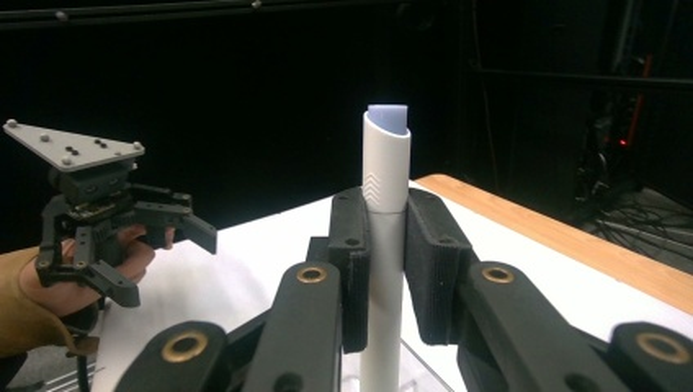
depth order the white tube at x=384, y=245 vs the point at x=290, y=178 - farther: The point at x=290, y=178.
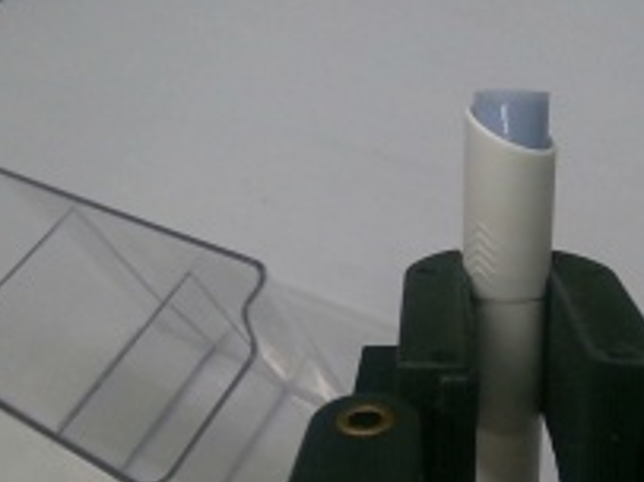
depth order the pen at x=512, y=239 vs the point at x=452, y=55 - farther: The point at x=452, y=55.
